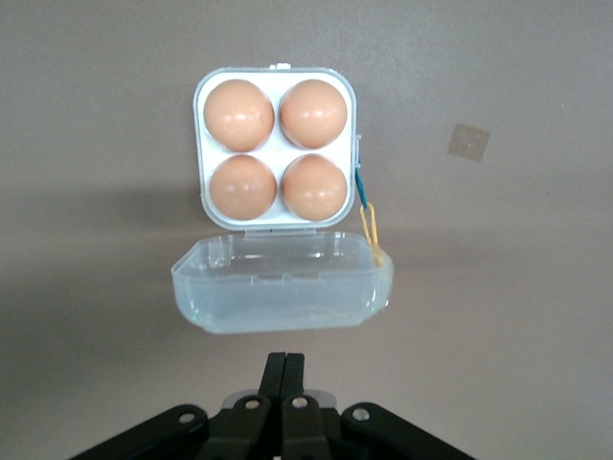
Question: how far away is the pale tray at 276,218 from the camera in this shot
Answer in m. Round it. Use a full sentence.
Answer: In this image, the depth of the pale tray at 276,218 is roughly 0.24 meters.

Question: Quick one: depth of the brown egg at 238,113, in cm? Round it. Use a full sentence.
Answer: The range from the camera to the brown egg at 238,113 is 21 centimeters.

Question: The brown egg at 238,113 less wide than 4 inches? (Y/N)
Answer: Y

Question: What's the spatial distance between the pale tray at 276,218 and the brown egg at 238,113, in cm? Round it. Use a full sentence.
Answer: The distance from the pale tray at 276,218 to the brown egg at 238,113 is 7 centimeters.

